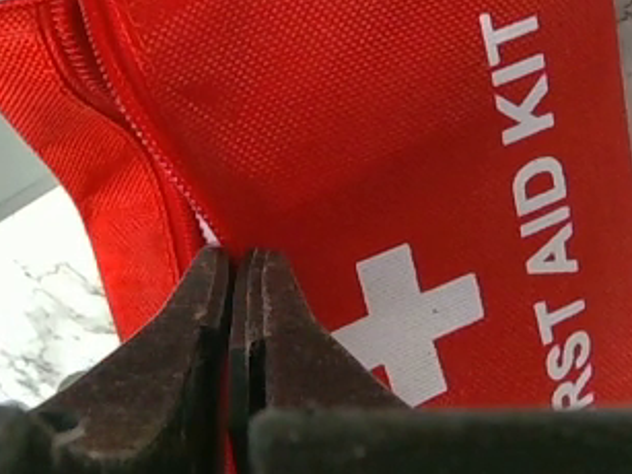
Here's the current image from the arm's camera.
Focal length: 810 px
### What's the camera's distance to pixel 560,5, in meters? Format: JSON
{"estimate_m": 0.155}

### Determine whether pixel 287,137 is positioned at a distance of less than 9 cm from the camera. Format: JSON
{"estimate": false}

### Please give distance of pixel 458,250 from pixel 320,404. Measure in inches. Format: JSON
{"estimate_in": 3.6}

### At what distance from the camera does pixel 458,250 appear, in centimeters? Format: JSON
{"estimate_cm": 16.6}

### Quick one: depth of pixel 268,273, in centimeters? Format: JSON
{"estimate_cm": 12.8}

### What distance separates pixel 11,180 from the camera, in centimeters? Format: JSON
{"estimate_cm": 29.0}

